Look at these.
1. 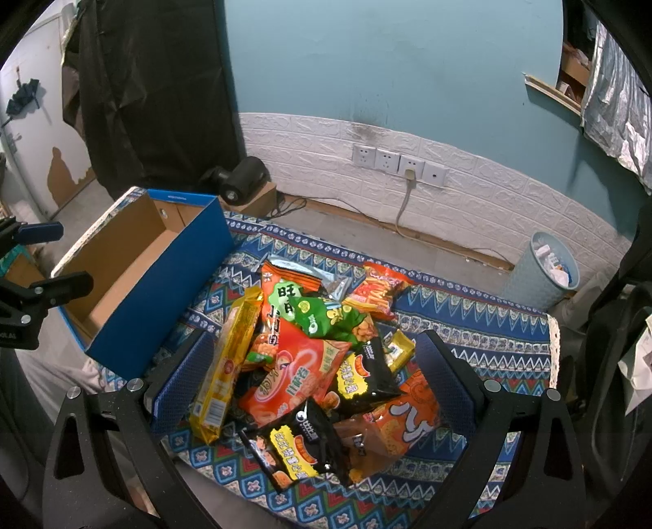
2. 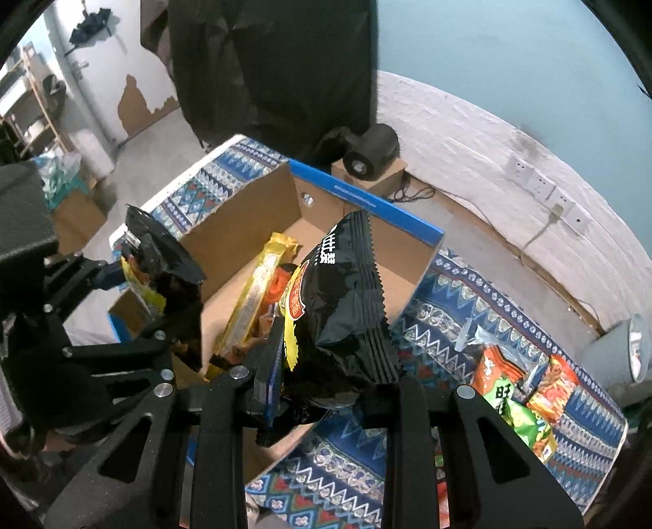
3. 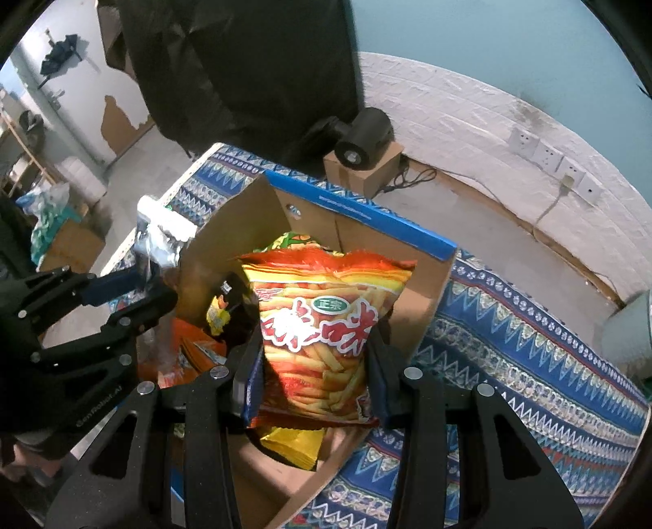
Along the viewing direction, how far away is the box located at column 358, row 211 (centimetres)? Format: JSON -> {"result_cm": 22.4}
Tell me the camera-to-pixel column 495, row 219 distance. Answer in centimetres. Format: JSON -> {"result_cm": 68.5}
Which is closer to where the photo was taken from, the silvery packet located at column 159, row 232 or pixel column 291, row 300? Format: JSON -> {"result": "pixel column 291, row 300"}
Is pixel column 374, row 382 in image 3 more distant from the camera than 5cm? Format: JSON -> {"result": true}
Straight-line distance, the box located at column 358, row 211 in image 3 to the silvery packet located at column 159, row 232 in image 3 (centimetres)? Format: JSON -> {"result_cm": 16.6}
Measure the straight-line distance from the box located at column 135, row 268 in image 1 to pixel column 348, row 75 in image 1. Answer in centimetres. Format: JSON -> {"result_cm": 79.4}
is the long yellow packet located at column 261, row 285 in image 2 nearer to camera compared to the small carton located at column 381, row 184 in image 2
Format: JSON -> {"result": true}
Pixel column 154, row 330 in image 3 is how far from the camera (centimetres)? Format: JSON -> {"result_cm": 14.7}
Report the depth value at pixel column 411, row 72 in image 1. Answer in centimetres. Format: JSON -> {"result_cm": 53.4}
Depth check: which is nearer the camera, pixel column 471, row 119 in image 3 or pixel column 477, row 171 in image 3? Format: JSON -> {"result": "pixel column 471, row 119 in image 3"}
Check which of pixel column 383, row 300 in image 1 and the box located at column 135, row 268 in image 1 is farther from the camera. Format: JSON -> {"result": "box located at column 135, row 268 in image 1"}
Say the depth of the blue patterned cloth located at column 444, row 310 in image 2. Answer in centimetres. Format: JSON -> {"result_cm": 27.8}
